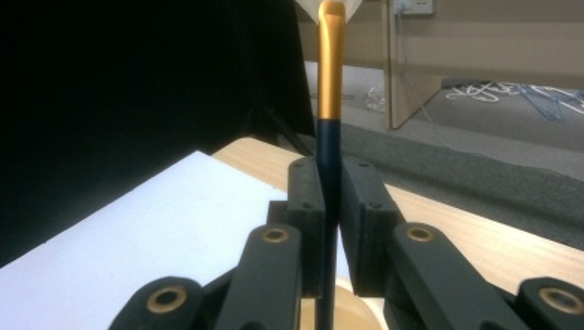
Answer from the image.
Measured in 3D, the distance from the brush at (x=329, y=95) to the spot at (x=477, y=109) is 1.994 meters.
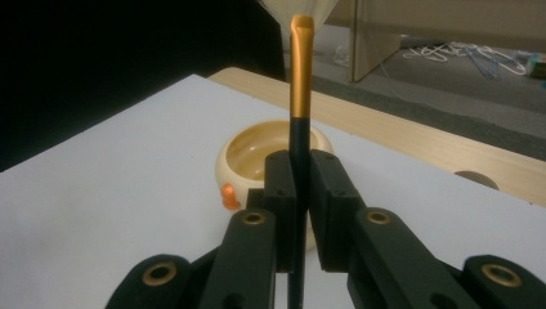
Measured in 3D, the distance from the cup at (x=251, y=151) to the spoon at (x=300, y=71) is 0.200 meters.
